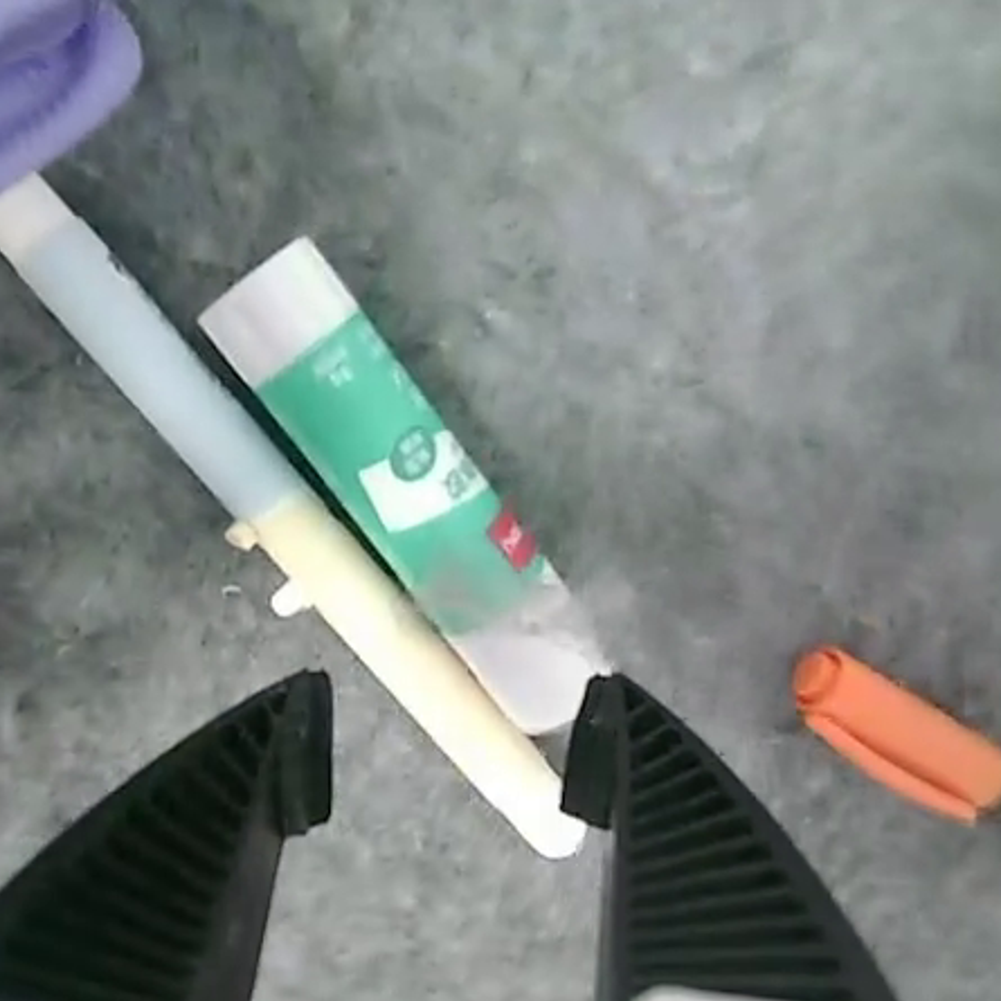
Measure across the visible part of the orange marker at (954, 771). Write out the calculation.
Real size: about 1.6 cm
Opposite edges: (932, 811), (978, 731)
Apparent size = sqrt((978 - 932)^2 + (811 - 731)^2) = 92 px
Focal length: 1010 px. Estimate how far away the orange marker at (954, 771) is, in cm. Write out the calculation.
Depth = focal length * real size / apparent size = 1010 * 1.6 / 92 = 17.6 cm
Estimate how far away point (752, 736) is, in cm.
18.4
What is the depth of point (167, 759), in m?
0.11
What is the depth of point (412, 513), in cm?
15.4
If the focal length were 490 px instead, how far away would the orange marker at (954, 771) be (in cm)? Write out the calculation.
Depth = focal length * real size / apparent size = 490 * 1.6 / 92 = 8.5 cm
